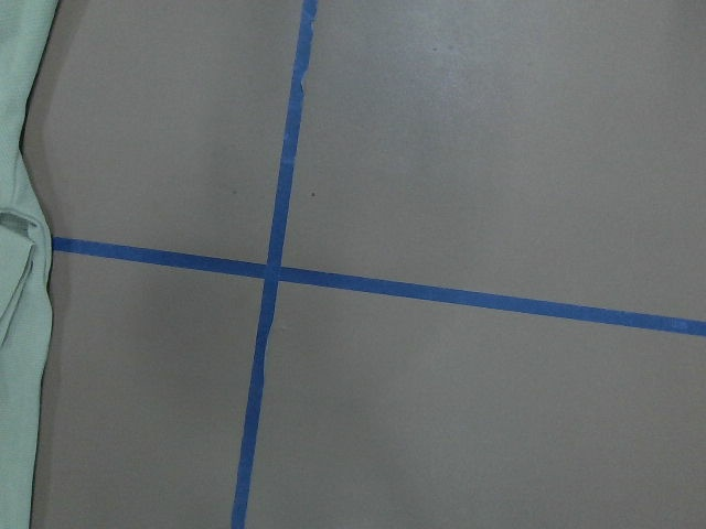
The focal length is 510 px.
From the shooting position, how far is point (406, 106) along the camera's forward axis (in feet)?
1.154

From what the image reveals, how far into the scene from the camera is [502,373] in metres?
0.351

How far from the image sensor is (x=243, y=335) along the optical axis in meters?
0.353

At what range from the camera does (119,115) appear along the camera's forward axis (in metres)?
0.355

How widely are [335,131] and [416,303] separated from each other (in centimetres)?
13.1

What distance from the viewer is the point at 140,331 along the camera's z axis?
0.354 meters

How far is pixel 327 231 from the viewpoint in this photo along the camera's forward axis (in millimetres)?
352

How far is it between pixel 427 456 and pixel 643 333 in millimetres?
171

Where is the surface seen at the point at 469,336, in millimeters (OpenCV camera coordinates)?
(79, 51, 351)

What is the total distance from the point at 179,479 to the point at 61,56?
1.007 feet

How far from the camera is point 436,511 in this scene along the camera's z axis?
351 mm

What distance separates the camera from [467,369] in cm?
35.1

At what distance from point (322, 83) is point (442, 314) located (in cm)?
18.0

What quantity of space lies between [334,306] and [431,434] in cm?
11.1

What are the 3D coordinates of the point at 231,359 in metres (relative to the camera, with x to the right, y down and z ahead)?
(-0.085, 0.067, 0.353)

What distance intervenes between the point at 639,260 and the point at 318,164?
0.755ft

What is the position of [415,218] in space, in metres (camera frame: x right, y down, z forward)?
(0.042, -0.030, 0.352)

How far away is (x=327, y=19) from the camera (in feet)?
1.156
